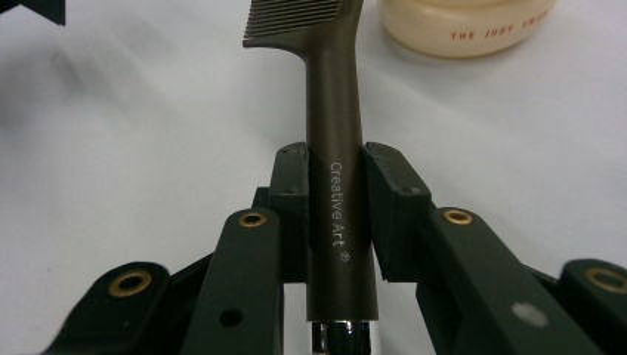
depth to the comb handle at pixel (337, 139) ... 9cm.
farthest of pixel (317, 33) and the cup at pixel (465, 28) ... The cup at pixel (465, 28).
which farther pixel (494, 93) vs pixel (135, 306) ... Pixel (494, 93).
